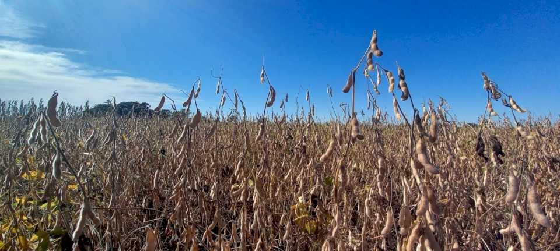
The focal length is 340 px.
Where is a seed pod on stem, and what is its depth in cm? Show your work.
Location: (536, 207)
Opposite edges: (529, 186), (546, 227)
Span in the image = sqrt((546 - 529)**2 + (227 - 186)**2) = 44 px
Actual span ~ 4.7 cm
Depth = focal length * actual span / span in the image = 340 * 4.7 / 44 = 36.3 cm
